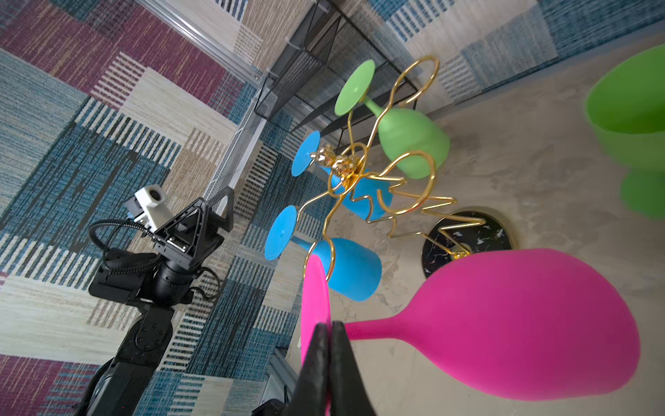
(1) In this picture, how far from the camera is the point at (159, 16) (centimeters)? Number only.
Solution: 65.0
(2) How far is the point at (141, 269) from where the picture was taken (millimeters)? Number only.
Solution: 369
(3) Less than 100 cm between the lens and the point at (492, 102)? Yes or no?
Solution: yes
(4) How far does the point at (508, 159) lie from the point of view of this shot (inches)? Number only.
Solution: 16.7
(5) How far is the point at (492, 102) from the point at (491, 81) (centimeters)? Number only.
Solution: 6.0
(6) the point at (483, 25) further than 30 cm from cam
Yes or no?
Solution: yes
